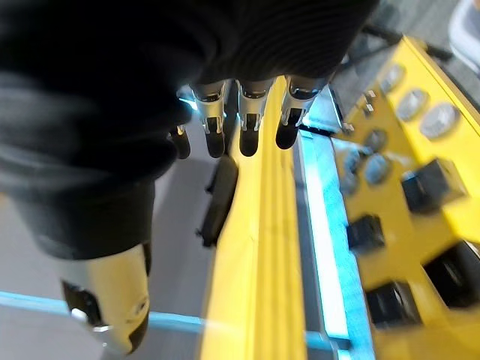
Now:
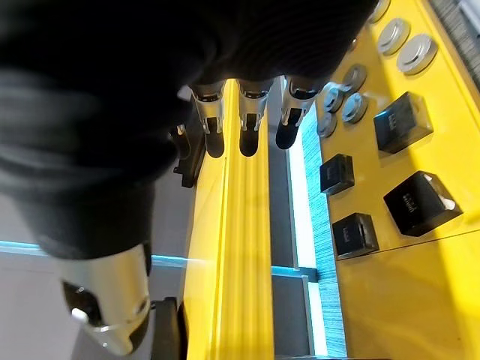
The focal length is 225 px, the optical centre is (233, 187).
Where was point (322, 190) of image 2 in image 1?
[350, 249]
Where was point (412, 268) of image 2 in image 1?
[461, 348]
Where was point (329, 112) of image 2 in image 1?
[351, 172]
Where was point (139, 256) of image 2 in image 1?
on the gripper
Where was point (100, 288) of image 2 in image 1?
on the gripper
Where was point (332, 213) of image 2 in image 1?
[363, 274]
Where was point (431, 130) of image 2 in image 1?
[465, 193]
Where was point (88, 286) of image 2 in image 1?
on the gripper
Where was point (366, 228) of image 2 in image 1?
[404, 296]
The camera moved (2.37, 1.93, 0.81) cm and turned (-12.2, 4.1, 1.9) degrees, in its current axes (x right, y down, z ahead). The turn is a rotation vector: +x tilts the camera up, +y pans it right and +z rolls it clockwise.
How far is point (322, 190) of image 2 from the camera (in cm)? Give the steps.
In image 1: (350, 249)
Lens distortion: small
Corrected for the turn = (350, 249) rotated by (12.2, -4.1, -1.9) degrees = (328, 195)
Shift in x = 328 − 322 = 6 px, too small to triangulate
Depth ≈ 72.4 cm
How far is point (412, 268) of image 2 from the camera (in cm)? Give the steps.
In image 1: (461, 348)
Lens distortion: too large to triangulate
Depth ≈ 46.2 cm
